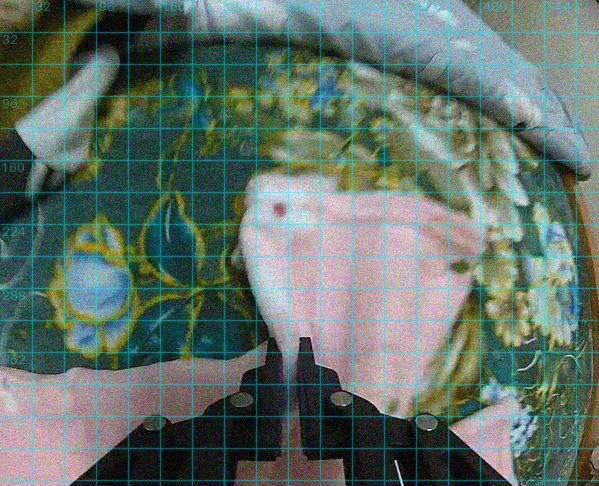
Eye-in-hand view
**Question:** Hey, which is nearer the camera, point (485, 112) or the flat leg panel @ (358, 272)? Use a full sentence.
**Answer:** Between point (485, 112) and the flat leg panel @ (358, 272), the one that comes first in depth is the flat leg panel @ (358, 272).

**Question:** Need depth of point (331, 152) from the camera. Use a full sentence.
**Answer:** The estimated depth of point (331, 152) from the camera is 0.212 metres.

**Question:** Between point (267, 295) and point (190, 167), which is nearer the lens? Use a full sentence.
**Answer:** Between point (190, 167) and point (267, 295), the one that comes first in depth is point (267, 295).

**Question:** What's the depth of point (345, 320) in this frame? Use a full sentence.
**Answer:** Point (345, 320) has a depth from the camera of 0.144 metres.

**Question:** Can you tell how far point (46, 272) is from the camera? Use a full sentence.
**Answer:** The z-distance from the camera to point (46, 272) is 0.135 metres.

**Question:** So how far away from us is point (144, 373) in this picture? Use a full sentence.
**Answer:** The estimated depth of point (144, 373) from the camera is 0.123 metres.

